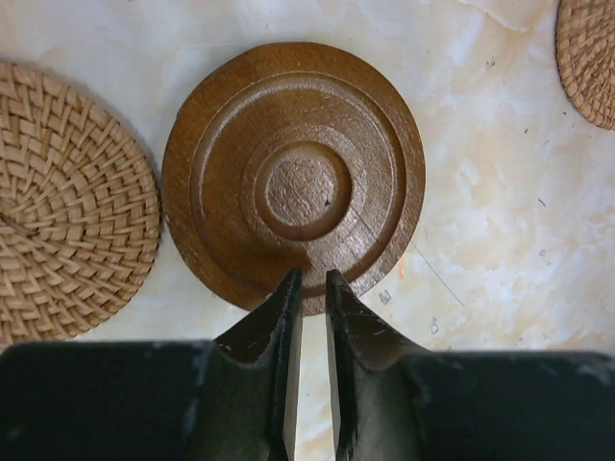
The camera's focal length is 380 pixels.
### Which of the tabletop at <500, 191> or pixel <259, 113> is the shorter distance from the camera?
pixel <259, 113>

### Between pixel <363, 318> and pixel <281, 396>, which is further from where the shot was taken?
pixel <363, 318>

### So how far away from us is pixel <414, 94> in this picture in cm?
about 16.5 cm

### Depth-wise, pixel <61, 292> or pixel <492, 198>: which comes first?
pixel <61, 292>

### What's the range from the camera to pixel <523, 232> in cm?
about 20.7 cm

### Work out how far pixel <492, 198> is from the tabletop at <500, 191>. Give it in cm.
about 0.6 cm

